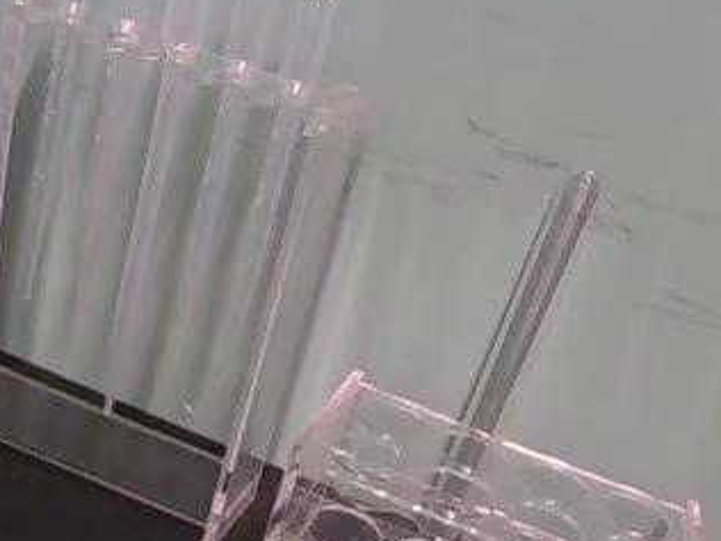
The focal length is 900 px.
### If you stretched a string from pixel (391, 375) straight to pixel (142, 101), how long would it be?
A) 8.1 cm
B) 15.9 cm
B

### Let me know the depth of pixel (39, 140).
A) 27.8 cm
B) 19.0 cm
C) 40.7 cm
C

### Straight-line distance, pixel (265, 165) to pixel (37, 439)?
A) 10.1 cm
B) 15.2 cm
B

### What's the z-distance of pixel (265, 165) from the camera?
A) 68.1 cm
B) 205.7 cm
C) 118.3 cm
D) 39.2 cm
D

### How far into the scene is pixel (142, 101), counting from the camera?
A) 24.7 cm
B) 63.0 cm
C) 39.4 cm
C

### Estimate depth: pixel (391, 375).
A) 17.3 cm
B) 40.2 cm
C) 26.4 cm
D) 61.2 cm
B

